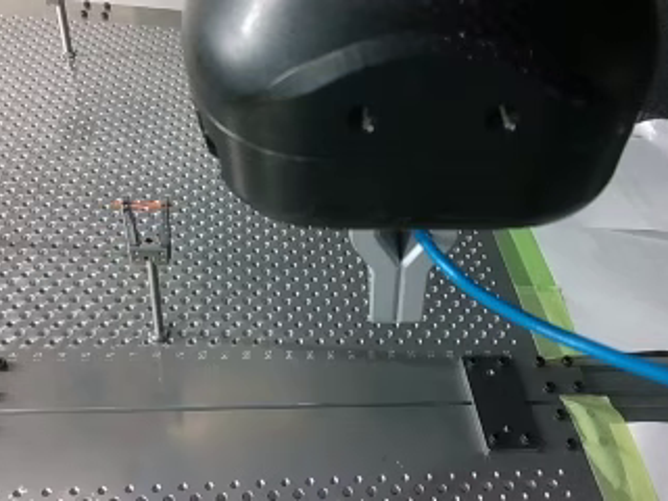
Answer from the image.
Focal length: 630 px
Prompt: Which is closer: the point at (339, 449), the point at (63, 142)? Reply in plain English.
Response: Closer: the point at (339, 449)

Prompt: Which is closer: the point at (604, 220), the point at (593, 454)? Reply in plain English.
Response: Closer: the point at (593, 454)

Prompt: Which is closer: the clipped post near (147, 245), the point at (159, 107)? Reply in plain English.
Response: Closer: the clipped post near (147, 245)

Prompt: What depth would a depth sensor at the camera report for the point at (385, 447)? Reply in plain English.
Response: Estimated at 543 millimetres.

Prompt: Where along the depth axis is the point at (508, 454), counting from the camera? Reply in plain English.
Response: About 555 millimetres from the camera.

